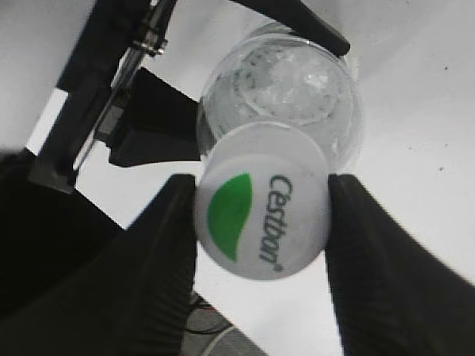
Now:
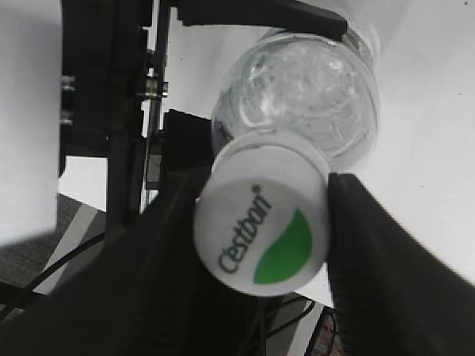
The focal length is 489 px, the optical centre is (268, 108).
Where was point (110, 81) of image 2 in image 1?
[111, 18]
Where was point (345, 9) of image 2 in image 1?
[339, 32]
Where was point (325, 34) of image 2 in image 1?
[328, 48]
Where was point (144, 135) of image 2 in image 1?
[112, 84]
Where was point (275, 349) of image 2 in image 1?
hidden
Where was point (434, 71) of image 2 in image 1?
[396, 118]
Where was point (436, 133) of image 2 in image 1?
[377, 175]
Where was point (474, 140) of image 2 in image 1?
[407, 193]
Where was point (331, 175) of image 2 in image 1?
on the gripper
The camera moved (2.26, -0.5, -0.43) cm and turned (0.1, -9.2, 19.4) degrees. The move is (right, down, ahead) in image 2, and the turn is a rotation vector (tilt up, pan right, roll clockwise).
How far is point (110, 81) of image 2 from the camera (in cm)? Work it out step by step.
Same point in image 1: (111, 18)
Lens distortion: small
Without the rotation = (111, 18) rotated by (-0.1, 9.2, -19.4) degrees = (173, 65)
Shift in x = 173 - 110 = 63 px
Pixels from centre = 173 - 268 = -95 px
Depth = (focal length × move right - pixels from centre × move ahead) / shift = (489 × 2.26 - (-95) × (-0.43)) / 63 = (1105.14 - 40.85) / 63 = 1064.29 / 63 = 16.9 cm
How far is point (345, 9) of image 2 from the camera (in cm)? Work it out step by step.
Same point in image 1: (339, 32)
Lens distortion: small
Without the rotation = (339, 32) rotated by (-0.1, 9.2, -19.4) degrees = (390, -3)
Shift in x = 390 - 345 = 45 px
Pixels from centre = 390 - 268 = 122 px
Depth = (focal length × move right - pixels from centre × move ahead) / shift = (489 × 2.26 - 122 × (-0.43)) / 45 = (1105.14 - (-52.46)) / 45 = 1157.6 / 45 = 25.7 cm
